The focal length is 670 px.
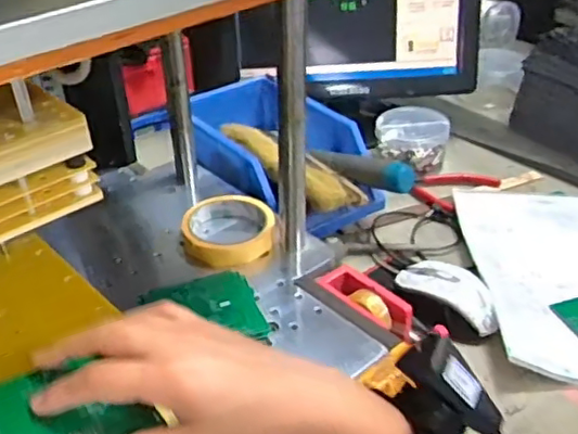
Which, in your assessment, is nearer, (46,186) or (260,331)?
(46,186)

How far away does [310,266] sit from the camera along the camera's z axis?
0.655 metres

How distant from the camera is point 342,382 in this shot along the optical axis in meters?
0.371

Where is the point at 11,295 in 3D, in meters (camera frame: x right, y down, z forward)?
(-0.197, 0.056, 0.464)

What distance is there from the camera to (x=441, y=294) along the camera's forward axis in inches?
26.04

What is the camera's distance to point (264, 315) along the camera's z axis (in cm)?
57.8

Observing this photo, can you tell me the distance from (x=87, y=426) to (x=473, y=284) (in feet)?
1.428

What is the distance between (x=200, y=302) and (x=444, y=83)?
54.2cm

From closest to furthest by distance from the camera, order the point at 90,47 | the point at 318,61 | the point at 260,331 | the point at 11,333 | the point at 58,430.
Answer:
1. the point at 90,47
2. the point at 58,430
3. the point at 11,333
4. the point at 260,331
5. the point at 318,61

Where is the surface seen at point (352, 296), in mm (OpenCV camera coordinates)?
(57, 73, 600)

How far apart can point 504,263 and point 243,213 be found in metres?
0.289

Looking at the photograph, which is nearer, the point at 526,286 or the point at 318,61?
the point at 526,286

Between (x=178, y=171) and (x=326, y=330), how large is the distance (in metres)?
0.289

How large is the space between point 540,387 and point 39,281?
0.441 meters

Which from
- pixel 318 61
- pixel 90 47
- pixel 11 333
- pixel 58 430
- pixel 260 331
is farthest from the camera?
pixel 318 61

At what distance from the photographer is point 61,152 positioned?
0.358 metres

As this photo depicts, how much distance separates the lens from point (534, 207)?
2.640ft

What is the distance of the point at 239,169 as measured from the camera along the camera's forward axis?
2.496ft

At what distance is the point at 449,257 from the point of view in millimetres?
752

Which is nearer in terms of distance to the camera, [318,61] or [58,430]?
[58,430]

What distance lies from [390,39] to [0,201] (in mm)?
687

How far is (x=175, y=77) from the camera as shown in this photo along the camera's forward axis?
2.254 ft

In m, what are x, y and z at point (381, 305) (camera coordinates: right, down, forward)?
(0.081, 0.079, 0.590)
